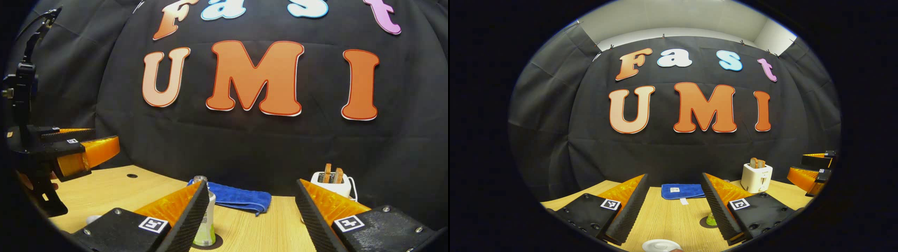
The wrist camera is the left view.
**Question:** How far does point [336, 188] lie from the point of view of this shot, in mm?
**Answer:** 324 mm.

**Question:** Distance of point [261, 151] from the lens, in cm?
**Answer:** 55.3 cm.

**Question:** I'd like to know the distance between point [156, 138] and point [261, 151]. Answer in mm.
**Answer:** 445 mm.

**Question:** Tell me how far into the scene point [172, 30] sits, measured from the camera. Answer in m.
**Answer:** 0.679 m.

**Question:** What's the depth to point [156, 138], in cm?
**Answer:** 69.9 cm.

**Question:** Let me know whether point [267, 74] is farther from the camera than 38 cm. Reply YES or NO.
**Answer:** YES.

